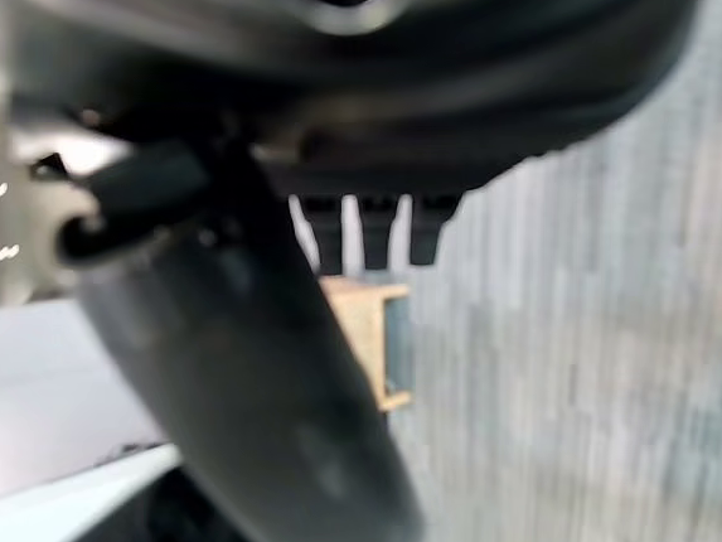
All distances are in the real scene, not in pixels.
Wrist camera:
<question>Based on this photo, what's the distance between the spot at pixel (x=334, y=221) and the spot at pixel (x=710, y=406)? A rough figure will do.</question>
<answer>I'd say 29 inches.</answer>
<question>What's the camera's distance to the spot at pixel (x=713, y=469)? A rough figure will do.</question>
<answer>23 inches or so.</answer>
<question>The spot at pixel (x=580, y=477) is less than 70 inches from camera, true?</question>
<answer>Yes</answer>
<question>Estimate the camera's range to the spot at pixel (x=710, y=406). A rough figure will do.</question>
<answer>The depth is 22 inches.</answer>
<question>Give me the depth of the spot at pixel (x=334, y=221). A rough figure will do.</question>
<answer>Maybe 5 inches.</answer>
<question>Need depth of the spot at pixel (x=713, y=349) from the camera. A rough figure will do.</question>
<answer>Depth: 22 inches.</answer>
<question>Find the distance between the spot at pixel (x=285, y=269) and the camera. A rough figure will do.</question>
<answer>About 3 inches from the camera.</answer>
